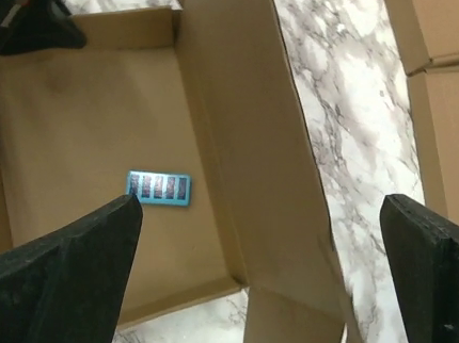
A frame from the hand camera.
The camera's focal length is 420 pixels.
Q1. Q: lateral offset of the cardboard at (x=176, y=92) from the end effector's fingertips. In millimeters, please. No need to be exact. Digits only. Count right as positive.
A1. -95

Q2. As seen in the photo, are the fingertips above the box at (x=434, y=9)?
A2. no

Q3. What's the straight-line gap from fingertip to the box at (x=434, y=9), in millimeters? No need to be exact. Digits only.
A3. 407

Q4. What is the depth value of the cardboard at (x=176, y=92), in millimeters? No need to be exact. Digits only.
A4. 433

